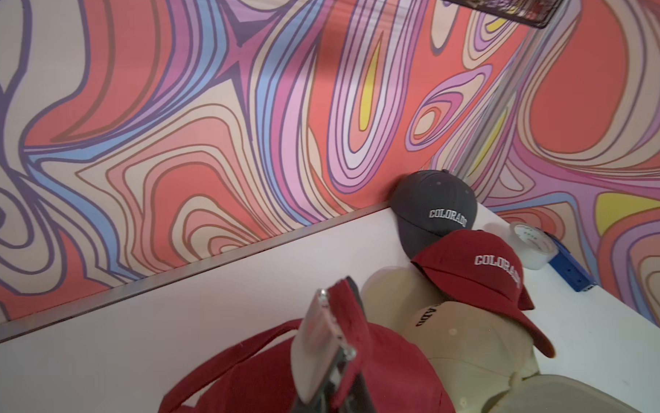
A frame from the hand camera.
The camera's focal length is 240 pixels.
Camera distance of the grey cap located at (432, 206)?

About 20.2 in.

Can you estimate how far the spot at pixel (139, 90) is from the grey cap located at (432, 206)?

About 19.7 in.

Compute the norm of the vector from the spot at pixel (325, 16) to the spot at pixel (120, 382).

About 18.5 in.

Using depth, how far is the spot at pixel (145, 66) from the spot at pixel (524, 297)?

About 24.9 in.

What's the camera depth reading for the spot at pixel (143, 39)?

About 9.2 in.

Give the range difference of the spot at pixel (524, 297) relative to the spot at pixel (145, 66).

About 7.6 in.

